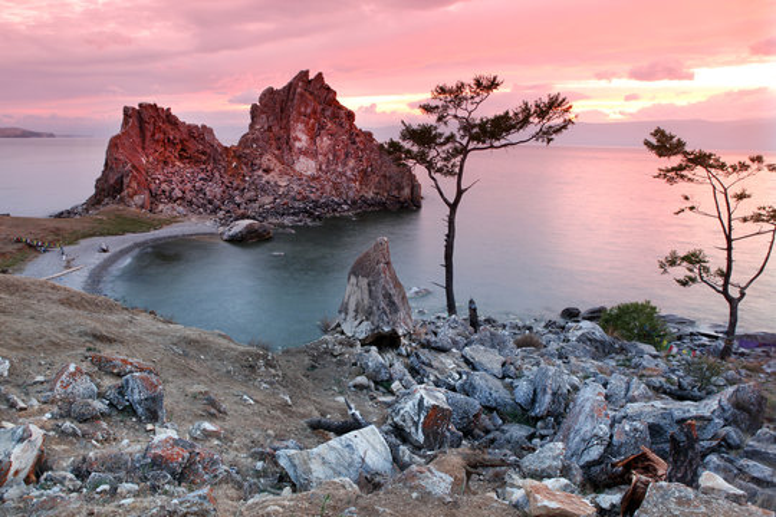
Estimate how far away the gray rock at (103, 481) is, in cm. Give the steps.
Opposite edges: (85, 483), (117, 479)
Real size ~ 38.1 cm
Apparent size = sqrt((117 - 85)**2 + (483 - 479)**2) = 32 px
Focal length ~ 480 px
Depth = focal length * real size / apparent size = 480 * 38.1 / 32 = 571.5 cm
